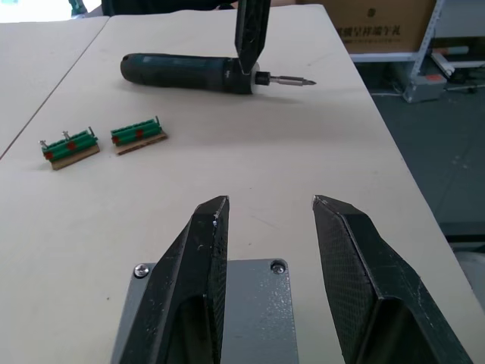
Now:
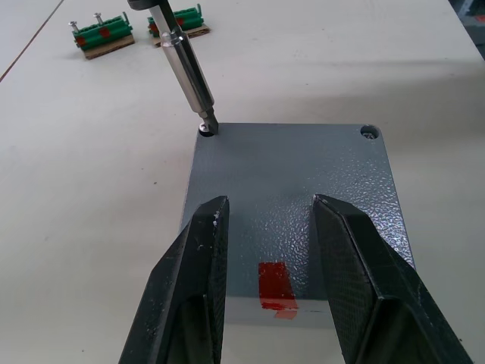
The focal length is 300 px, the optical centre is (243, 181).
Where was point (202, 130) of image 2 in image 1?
[137, 274]
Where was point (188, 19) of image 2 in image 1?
[147, 130]
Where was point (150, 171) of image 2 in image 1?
[103, 286]
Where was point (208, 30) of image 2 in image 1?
[166, 137]
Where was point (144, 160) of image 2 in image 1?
[98, 275]
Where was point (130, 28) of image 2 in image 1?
[95, 139]
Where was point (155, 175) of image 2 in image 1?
[108, 291]
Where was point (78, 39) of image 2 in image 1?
[46, 154]
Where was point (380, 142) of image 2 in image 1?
[285, 275]
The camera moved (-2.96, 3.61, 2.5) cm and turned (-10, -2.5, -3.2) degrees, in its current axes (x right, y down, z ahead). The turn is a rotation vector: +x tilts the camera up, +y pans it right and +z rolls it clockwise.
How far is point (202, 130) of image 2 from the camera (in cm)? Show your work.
In image 1: (137, 274)
Lens distortion: small
Without the rotation = (137, 274) rotated by (10, 2.5, 3.2) degrees = (152, 213)
Parallax in y = 213 - 130 = 83 px
Pixels from centre = 213 - 181 = 32 px
Depth = (focal length * move down - pixels from centre * move ahead) / parallax = (300 * 3.61 - 32 * 2.5) / 83 = (1083 - 80) / 83 = 1003 / 83 = 12.1 cm
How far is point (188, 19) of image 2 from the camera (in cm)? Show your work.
In image 1: (147, 130)
Lens distortion: small
Without the rotation = (147, 130) rotated by (10, 2.5, 3.2) degrees = (162, 70)
Parallax in y = 70 - 19 = 51 px
Pixels from centre = 70 - 181 = -111 px
Depth = (focal length * move down - pixels from centre * move ahead) / parallax = (300 * 3.61 - (-111) * 2.5) / 51 = (1083 - (-277.5)) / 51 = 1360.5 / 51 = 26.7 cm
